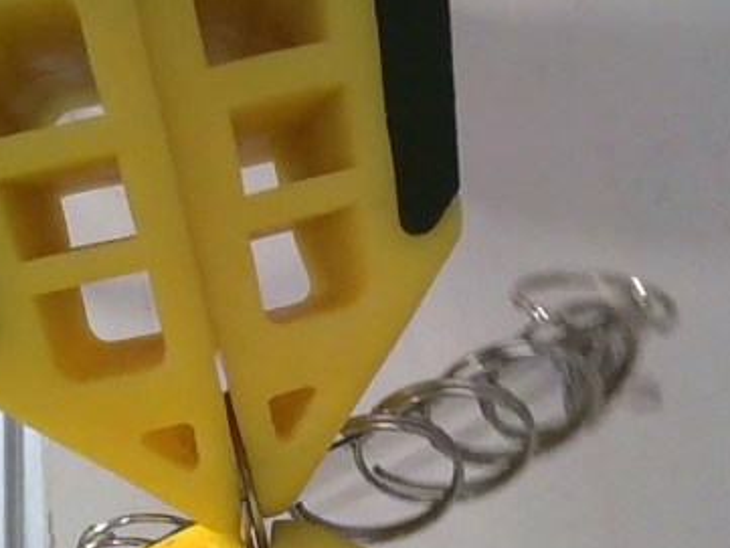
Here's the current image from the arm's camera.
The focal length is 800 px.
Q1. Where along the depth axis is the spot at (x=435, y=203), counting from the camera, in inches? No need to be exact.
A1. ~3 inches

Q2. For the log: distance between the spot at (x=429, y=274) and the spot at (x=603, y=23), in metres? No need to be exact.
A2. ~0.47 metres

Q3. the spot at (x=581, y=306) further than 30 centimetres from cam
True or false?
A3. true

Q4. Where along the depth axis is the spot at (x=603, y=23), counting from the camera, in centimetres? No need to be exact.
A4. ~50 centimetres

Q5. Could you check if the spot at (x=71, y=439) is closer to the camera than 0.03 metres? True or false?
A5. false

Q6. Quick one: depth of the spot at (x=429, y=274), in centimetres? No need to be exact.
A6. ~8 centimetres

